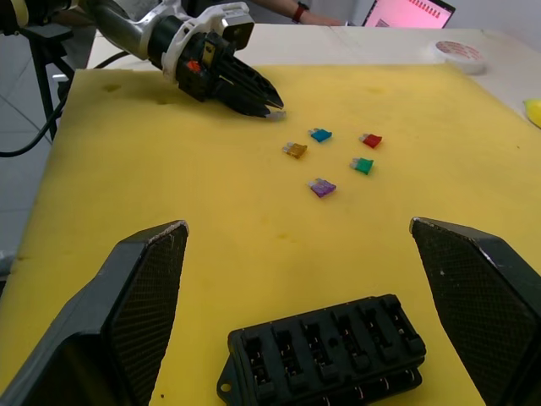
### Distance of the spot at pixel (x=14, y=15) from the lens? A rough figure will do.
Around 280 millimeters

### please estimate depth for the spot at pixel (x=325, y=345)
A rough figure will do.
Around 162 millimeters

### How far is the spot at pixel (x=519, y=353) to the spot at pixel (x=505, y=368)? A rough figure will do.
Around 6 millimeters

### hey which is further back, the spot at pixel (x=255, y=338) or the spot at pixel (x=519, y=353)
The spot at pixel (x=255, y=338)

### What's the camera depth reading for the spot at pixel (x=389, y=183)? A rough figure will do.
Around 297 millimeters

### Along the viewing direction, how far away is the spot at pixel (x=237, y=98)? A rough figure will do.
Around 339 millimeters

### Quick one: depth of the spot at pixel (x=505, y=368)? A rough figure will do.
Around 65 millimeters

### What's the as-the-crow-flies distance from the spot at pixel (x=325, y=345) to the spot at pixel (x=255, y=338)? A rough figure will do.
Around 34 millimeters

